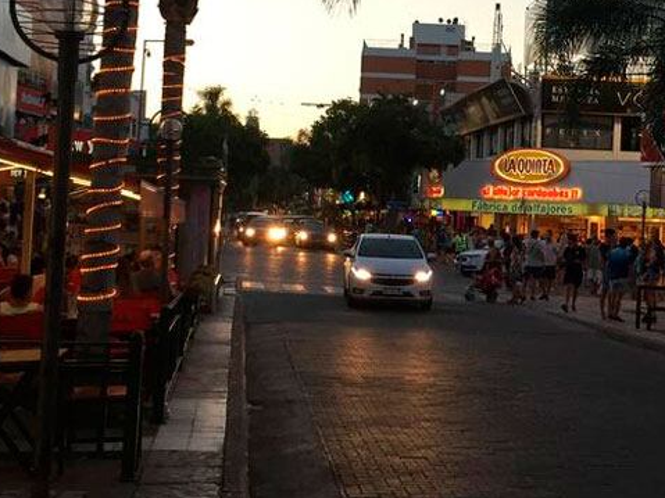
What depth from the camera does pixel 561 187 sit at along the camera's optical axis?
47564mm

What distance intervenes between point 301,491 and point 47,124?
28133 millimetres

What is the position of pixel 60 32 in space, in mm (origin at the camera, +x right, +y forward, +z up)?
(-1338, 5625, 1064)

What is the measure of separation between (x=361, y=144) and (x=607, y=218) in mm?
19123

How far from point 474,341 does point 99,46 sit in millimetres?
12872

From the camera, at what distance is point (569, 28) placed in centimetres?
2074

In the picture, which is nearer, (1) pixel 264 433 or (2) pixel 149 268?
(1) pixel 264 433

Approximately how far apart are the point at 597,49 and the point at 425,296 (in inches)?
246

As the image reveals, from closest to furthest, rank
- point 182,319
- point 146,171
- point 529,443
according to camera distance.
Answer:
point 529,443 < point 182,319 < point 146,171

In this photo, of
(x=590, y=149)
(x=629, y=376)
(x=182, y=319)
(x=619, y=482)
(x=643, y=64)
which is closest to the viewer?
(x=619, y=482)

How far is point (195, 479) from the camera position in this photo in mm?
7734

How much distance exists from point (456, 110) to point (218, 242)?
142 ft

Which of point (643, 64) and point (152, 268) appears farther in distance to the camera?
point (643, 64)

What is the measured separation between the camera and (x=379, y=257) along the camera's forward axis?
24.6 meters

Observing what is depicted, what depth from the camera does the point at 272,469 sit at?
29.5 feet

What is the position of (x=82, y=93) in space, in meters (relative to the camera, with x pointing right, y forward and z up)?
(-11.81, 54.02, 7.34)

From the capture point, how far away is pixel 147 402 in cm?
998

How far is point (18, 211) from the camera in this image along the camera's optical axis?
27119 millimetres

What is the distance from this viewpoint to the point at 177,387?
38.8 feet

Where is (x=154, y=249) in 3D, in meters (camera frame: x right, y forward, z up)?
(-2.92, 18.76, 0.00)

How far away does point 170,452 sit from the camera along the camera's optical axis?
28.2ft

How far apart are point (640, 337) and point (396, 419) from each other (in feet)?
33.0

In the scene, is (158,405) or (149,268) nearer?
(158,405)
